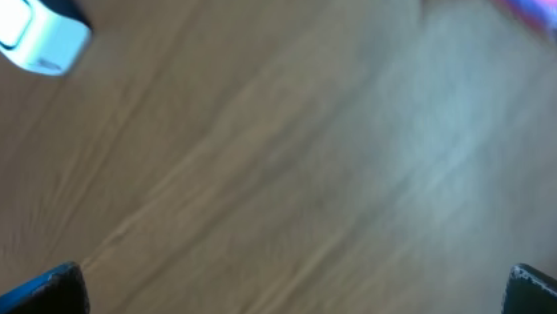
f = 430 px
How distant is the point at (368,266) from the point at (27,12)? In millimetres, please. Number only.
469
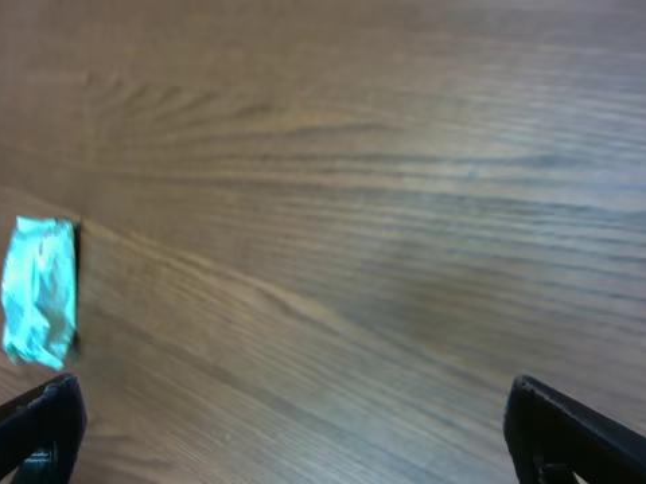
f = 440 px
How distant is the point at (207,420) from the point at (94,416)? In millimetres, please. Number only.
121
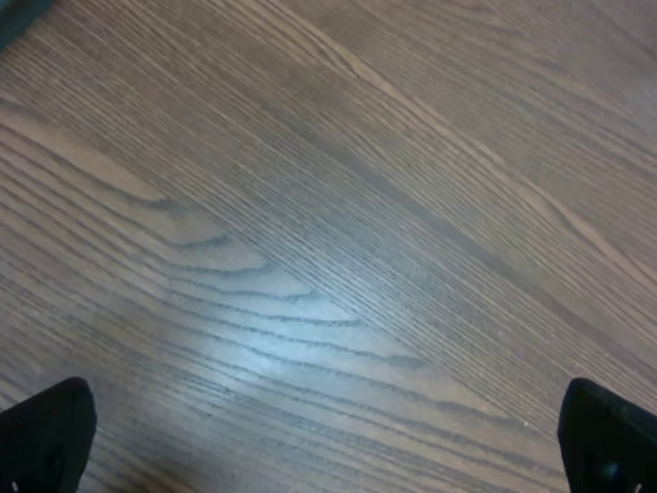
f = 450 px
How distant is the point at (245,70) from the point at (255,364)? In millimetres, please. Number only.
183
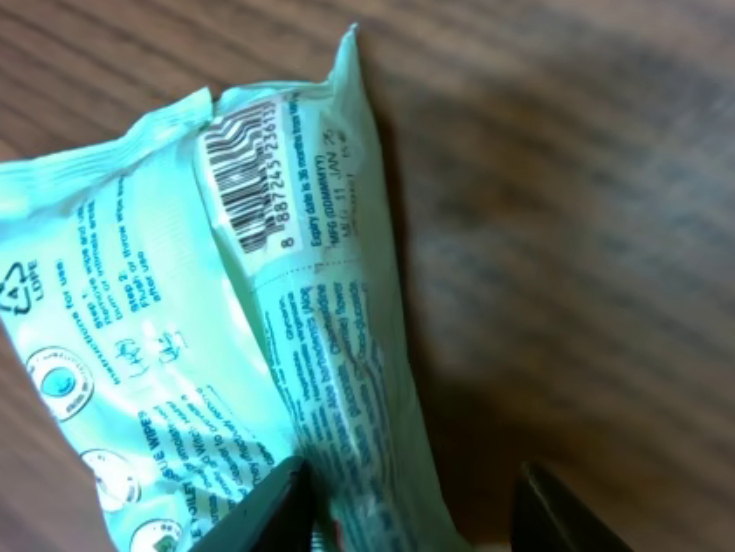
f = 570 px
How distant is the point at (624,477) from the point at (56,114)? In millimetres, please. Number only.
135
